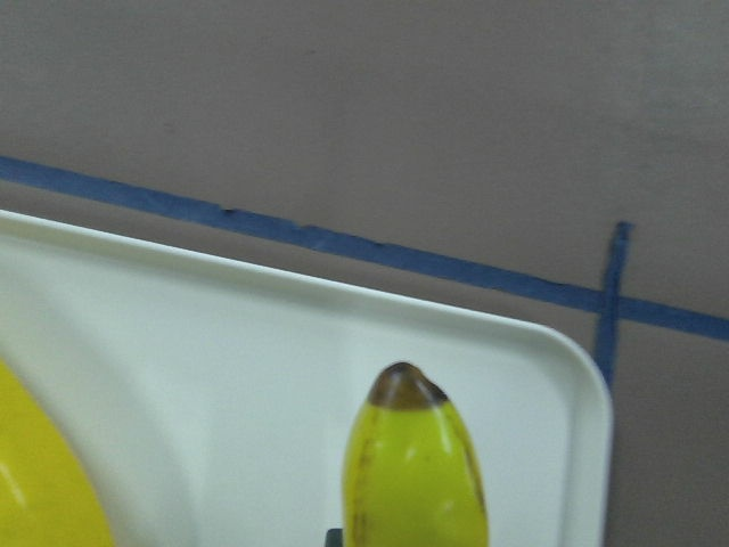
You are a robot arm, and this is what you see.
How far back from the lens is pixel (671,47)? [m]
0.248 metres.
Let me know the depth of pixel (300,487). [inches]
8.3 inches.
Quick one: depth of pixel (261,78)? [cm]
23.0 centimetres.
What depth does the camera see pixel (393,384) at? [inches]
4.9 inches.
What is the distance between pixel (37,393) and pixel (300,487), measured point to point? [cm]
10.9 centimetres.
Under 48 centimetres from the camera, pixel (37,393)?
Yes.
